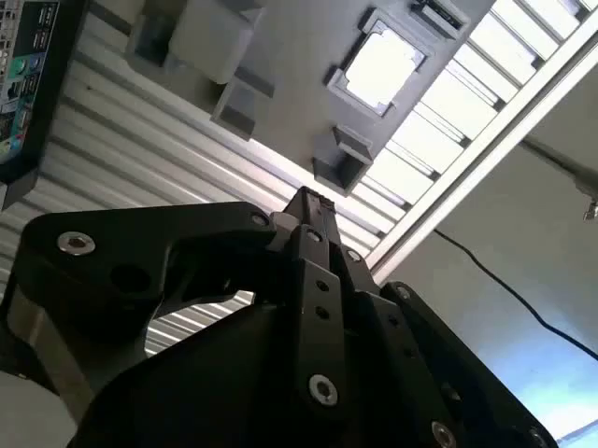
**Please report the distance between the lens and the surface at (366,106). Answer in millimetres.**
Approximately 298 mm.

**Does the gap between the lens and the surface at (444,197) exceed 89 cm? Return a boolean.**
False

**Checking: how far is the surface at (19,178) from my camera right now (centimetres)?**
Approximately 29.5 cm.

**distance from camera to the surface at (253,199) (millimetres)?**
Approximately 361 mm.

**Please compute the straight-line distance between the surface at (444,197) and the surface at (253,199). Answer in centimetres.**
Approximately 18.7 cm.

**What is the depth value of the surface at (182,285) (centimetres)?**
Approximately 9.6 cm.

